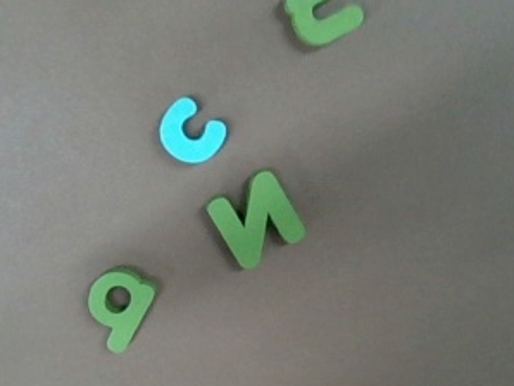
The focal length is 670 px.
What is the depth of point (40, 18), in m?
0.257
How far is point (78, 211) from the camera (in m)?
0.272
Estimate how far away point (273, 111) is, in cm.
26.4
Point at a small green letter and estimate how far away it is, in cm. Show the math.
Location: (268, 202)
Edge pixels: (223, 239), (288, 201)
Size in pixels = √((288 − 223)² + (239 − 201)²) = 75 px
Real size ≈ 3.0 cm
Depth = focal length × real size / size in pixels = 670 × 3.0 / 75 = 26.8 cm
